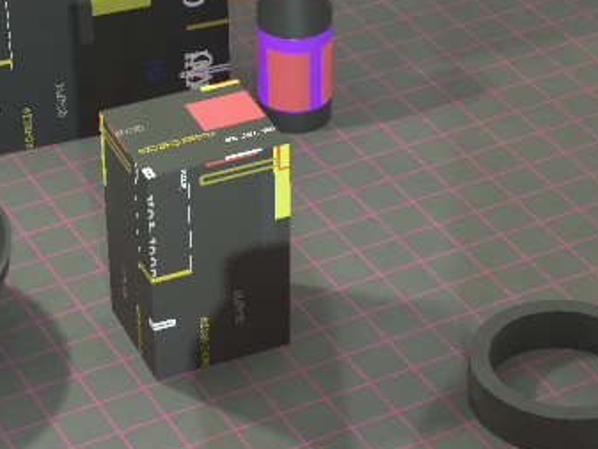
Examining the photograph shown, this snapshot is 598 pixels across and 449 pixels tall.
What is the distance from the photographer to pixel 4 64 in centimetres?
128.0

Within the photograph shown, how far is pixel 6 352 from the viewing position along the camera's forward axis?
1.16m

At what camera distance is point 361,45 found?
141.4cm

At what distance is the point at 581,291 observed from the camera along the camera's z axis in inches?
47.36

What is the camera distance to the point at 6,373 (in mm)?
1146

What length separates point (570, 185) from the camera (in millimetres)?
1285

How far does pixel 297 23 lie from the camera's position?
4.223ft

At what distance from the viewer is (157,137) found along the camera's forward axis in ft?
3.60

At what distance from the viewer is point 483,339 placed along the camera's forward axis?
113.0 centimetres
